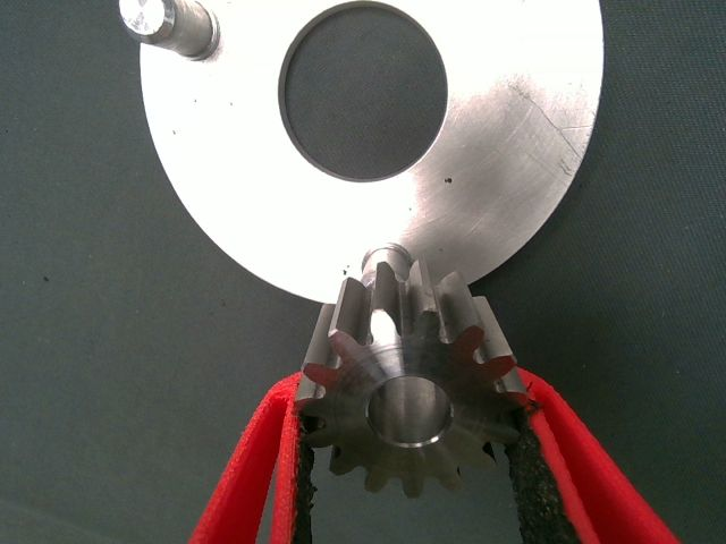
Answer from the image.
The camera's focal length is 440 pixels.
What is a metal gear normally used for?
It is used to transmit rotation and force between parts of a machine.
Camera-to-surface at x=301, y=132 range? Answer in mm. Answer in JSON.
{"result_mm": 137}
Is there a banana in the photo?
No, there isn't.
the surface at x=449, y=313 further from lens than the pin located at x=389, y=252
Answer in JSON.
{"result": false}
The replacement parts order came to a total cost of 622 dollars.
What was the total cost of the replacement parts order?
622 dollars
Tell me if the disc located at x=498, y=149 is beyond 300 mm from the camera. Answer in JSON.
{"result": false}
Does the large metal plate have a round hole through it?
Yes, it does.
